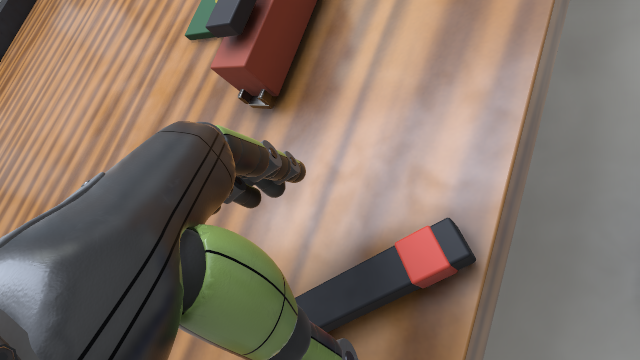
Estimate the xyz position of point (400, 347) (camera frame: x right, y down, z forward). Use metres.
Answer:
(0.049, 0.102, 0.224)

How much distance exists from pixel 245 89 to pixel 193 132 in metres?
0.258

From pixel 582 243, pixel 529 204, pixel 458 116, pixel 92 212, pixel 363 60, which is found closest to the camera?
pixel 92 212

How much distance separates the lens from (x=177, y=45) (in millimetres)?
534

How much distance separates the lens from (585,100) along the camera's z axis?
3.317 ft

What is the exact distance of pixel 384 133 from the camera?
0.287 metres

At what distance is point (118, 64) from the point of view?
0.628 m

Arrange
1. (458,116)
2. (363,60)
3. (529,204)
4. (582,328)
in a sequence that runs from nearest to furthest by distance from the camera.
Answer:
(458,116), (363,60), (582,328), (529,204)

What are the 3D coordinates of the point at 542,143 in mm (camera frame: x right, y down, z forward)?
(623, -102, 1029)

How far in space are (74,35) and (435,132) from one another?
0.899 m

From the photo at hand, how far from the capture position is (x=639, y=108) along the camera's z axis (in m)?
0.937

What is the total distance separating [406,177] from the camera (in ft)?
0.862

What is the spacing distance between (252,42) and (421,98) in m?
0.156

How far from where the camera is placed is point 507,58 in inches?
10.04

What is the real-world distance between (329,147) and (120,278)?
9.74 inches

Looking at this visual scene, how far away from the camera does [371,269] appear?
23.0 cm

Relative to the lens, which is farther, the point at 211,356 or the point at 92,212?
the point at 211,356

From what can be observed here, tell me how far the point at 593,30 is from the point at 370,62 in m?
1.108

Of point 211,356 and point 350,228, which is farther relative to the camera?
point 211,356

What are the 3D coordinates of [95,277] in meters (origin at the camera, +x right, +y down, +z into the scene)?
(-0.043, 0.019, 0.070)

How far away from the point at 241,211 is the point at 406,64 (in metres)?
0.193

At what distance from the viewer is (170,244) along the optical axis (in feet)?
0.285
